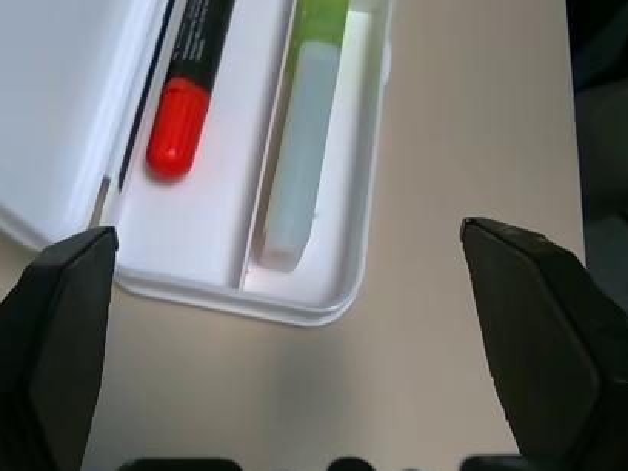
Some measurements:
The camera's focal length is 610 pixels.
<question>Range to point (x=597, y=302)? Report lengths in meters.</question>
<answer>Maybe 0.093 m.</answer>
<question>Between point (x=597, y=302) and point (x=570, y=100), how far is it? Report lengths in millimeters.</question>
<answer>Best guess: 199 mm.</answer>
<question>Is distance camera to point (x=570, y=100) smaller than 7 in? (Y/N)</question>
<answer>N</answer>
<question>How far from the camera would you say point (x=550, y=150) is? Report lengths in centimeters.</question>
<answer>The camera is 25.5 cm from point (x=550, y=150).</answer>
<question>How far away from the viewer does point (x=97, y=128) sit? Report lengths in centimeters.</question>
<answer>It's about 20.0 cm away.</answer>
